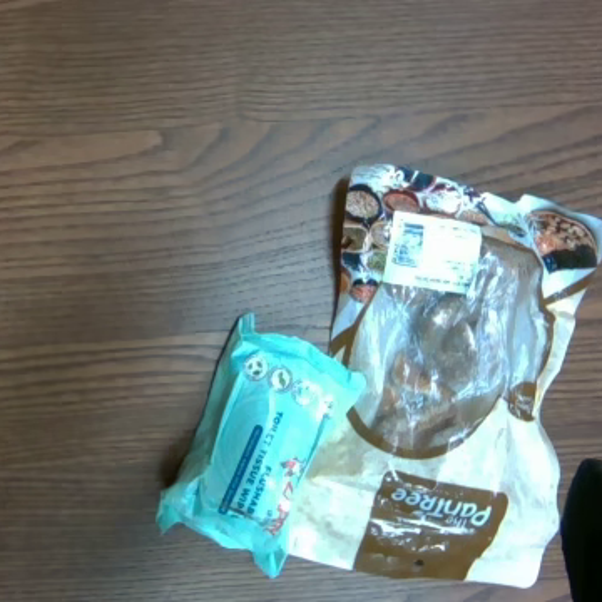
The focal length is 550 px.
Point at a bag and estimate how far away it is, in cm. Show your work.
Pixel: (283, 393)
Edge pixels: (216, 540), (305, 343)
Size in the image = √((305 - 216)² + (540 - 343)²) = 216 px
Real size ≈ 11.6 cm
Distance = focal length · real size / size in the image = 550 · 11.6 / 216 = 29.5 cm
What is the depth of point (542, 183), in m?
0.331
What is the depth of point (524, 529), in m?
0.300
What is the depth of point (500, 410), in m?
0.293
